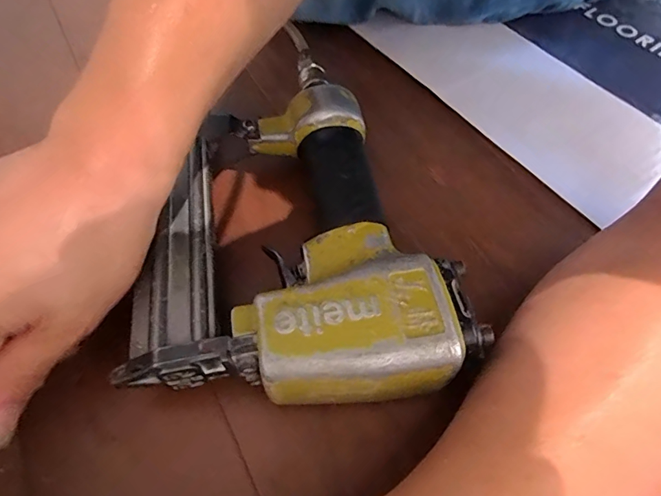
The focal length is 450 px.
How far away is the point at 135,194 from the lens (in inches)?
8.19

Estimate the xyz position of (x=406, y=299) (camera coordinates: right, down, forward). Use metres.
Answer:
(0.034, 0.023, 0.204)

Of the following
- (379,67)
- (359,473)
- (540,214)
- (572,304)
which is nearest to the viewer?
(572,304)

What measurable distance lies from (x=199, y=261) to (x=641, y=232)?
21.9 cm

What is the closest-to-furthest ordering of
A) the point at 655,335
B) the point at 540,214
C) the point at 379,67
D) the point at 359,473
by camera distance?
the point at 655,335 < the point at 359,473 < the point at 540,214 < the point at 379,67

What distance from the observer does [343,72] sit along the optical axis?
37.1cm

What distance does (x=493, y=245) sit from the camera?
0.287 metres

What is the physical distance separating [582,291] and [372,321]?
96 millimetres

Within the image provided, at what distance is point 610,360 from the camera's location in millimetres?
176

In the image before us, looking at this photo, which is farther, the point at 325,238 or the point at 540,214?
the point at 540,214

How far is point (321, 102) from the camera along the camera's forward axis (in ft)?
0.925

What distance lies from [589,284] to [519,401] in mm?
65

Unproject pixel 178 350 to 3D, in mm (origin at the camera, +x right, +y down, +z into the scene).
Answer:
(-70, 47, 207)

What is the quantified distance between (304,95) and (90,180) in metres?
0.145

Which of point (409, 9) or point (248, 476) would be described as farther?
point (409, 9)

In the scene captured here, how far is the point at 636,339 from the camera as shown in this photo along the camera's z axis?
178 millimetres

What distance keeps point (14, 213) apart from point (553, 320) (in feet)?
0.769

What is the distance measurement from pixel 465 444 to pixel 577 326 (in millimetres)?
68

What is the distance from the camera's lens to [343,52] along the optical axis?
1.255 ft

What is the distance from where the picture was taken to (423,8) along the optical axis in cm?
38.7

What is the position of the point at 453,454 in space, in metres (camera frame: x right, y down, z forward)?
(0.048, 0.081, 0.179)

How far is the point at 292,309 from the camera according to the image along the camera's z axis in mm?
201
